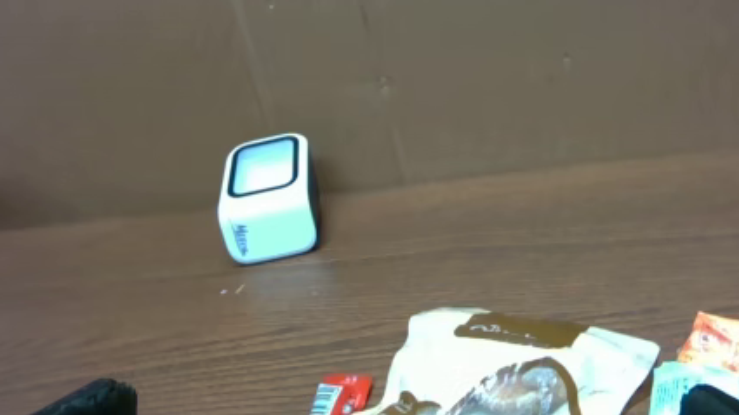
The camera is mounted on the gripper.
Ignore everything else; how wide is the scanner?
[A] 4.5cm
[B] 9.4cm
[B] 9.4cm
Could you work out the distance between the scanner @ [270, 198] and the pouch @ [492, 414]?
[A] 31.7cm
[B] 15.2cm
[C] 22.0cm
[A] 31.7cm
Which has the larger distance to the camera, the pouch or the scanner?
[A] the scanner
[B] the pouch
[A] the scanner
